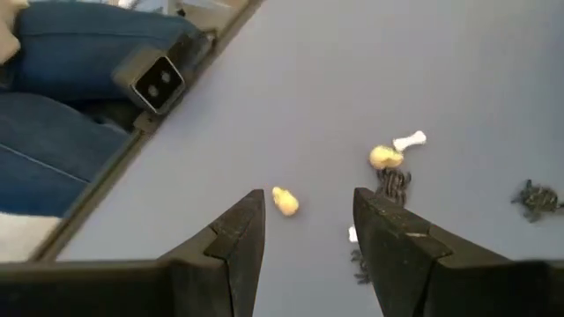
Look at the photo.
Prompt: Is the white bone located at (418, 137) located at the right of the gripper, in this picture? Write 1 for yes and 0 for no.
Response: 1

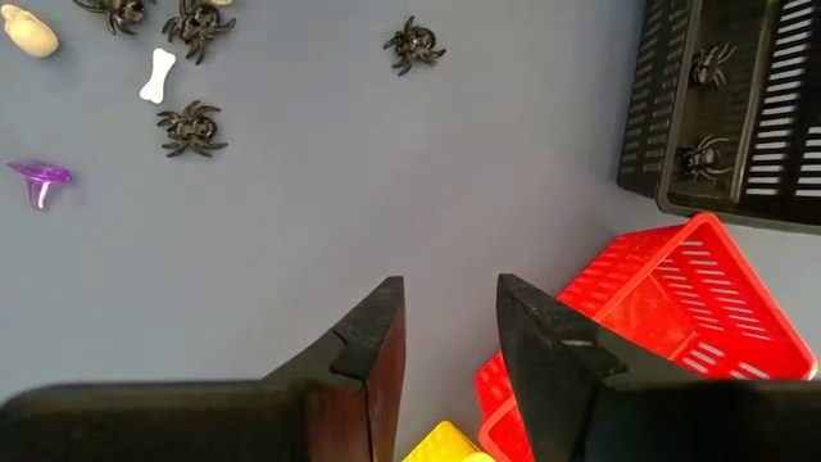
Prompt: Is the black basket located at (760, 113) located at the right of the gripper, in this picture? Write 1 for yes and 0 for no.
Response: 1

